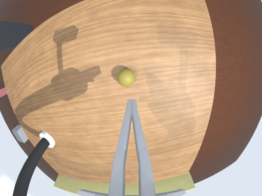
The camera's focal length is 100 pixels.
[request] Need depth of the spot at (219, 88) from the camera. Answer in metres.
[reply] 1.096 metres.
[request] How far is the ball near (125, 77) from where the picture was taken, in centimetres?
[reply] That's 20.9 centimetres.
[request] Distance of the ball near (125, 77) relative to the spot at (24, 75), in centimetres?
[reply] Somewhere around 40.5 centimetres.
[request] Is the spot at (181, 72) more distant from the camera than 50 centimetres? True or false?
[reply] false
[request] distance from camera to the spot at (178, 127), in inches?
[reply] Somewhere near 12.3 inches.
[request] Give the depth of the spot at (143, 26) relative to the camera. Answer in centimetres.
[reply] Estimated at 20.3 centimetres.
